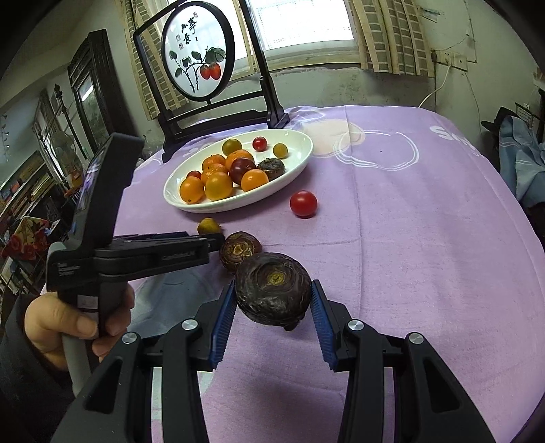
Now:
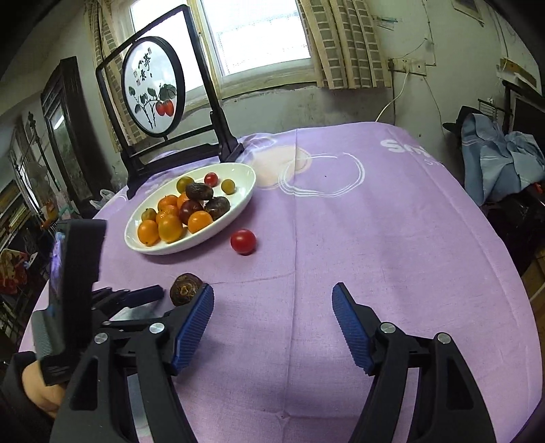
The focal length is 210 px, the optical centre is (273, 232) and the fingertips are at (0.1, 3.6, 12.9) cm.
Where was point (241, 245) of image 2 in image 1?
[301, 207]
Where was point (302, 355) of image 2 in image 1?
[370, 326]
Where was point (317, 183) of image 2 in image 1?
[374, 157]
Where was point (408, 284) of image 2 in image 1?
[467, 260]
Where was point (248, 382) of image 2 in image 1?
[310, 356]
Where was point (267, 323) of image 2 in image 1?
[332, 289]
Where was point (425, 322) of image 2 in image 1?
[481, 298]
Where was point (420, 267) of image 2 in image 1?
[475, 246]
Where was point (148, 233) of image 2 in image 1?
[192, 191]
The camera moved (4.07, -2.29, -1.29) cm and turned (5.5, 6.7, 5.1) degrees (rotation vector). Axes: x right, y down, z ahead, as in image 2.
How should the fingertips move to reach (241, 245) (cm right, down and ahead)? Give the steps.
Match in image 1: (301, 207)
Lens distortion: small
Without the rotation = (301, 207) rotated by (-5.5, -6.7, -5.1) degrees = (275, 226)
Disparity in x = 275 - 241 = 34 px
Pixels from centre = 275 - 273 = 2 px
Depth = (focal length * move right - pixels from centre * move ahead) / disparity = (210 * 4.07 - 2 * (-1.29)) / 34 = (854.7 - (-2.58)) / 34 = 857.28 / 34 = 25.2 cm
Right of the camera = (x - centre x) * depth / focal length = (241 - 273) * 25.2 / 210 = -3.8 cm
Down from the camera = (y - centre y) * depth / focal length = (245 - 232) * 25.2 / 210 = 1.6 cm
Offset = (right, down, depth) - fingertips = (-3.8, 1.6, 25.2) - (0.1, 3.6, 12.9) = (-3.9, -2.0, 12.3) cm
Between the fingers? no
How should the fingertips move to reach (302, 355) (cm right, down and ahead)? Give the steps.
Match in image 1: (370, 326)
Lens distortion: too large to triangulate
Depth by eye: about 14.7 cm
Right of the camera: about 2.3 cm
Down from the camera: about 9.9 cm
Offset = (right, down, depth) - fingertips = (2.3, 9.9, 14.7) - (0.1, 3.6, 12.9) = (2.2, 6.3, 1.8) cm
Between the fingers? no
